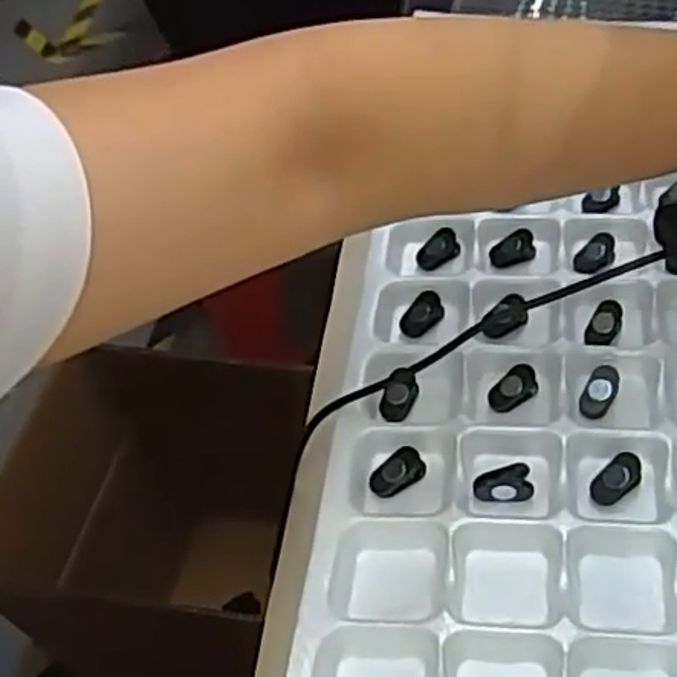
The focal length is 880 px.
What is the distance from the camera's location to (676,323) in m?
0.395

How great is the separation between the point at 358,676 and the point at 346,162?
0.556 ft

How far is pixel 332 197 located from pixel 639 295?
0.585ft

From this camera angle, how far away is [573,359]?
1.221 feet

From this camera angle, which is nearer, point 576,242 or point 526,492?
point 526,492

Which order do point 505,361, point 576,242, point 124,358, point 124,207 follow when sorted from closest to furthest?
1. point 124,207
2. point 505,361
3. point 576,242
4. point 124,358

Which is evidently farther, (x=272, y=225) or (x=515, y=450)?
(x=515, y=450)

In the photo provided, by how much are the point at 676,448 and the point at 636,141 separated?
0.122m

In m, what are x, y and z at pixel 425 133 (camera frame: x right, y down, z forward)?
(0.028, -0.062, 0.281)

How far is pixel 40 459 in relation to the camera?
3.168 ft

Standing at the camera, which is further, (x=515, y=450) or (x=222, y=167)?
(x=515, y=450)

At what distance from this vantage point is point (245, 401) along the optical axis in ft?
3.063

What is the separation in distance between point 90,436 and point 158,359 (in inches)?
4.40

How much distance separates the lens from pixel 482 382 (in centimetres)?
37.8

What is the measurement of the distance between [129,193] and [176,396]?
69.8 cm

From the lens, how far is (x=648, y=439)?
33.6 cm

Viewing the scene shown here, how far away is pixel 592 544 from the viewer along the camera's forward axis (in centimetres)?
31.3

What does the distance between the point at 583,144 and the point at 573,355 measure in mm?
110

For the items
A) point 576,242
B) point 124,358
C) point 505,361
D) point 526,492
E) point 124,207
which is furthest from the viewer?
point 124,358

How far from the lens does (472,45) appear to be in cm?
28.3

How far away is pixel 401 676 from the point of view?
0.964 ft

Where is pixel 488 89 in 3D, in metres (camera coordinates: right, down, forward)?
(0.047, -0.076, 0.279)

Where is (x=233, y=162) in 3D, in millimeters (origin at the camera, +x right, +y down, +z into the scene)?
(-28, -49, 266)
